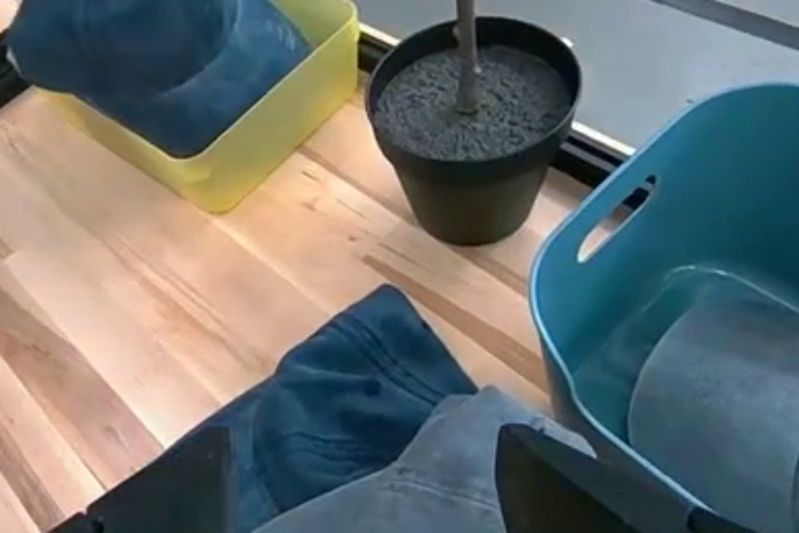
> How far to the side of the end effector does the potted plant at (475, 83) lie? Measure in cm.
My estimate is 8.1 centimeters right.
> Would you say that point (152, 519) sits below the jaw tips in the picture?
Yes.
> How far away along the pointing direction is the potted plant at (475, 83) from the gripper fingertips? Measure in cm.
30.6 centimeters in the pointing direction.
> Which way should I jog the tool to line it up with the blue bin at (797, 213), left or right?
It's right for the blue bin at (797, 213).
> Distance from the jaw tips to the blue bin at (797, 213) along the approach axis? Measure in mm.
Roughly 253 millimeters ahead of the tips.
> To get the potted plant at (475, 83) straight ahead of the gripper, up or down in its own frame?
It's up in the gripper's frame.
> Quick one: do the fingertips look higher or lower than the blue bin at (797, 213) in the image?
In the image, the fingertips appear lower than the blue bin at (797, 213).
